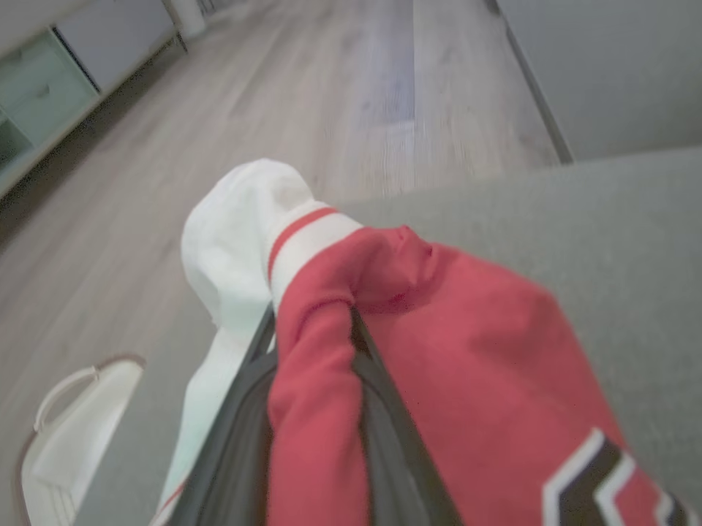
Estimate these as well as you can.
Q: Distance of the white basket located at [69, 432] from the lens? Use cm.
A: Roughly 49.2cm.
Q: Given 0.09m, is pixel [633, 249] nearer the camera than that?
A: nope
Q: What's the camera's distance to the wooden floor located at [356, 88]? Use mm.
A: The camera is 1282mm from the wooden floor located at [356, 88].
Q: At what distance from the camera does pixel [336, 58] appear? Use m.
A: 1.503m or so.
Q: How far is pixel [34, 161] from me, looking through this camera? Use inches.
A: Approximately 51.7in.
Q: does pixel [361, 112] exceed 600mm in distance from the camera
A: yep
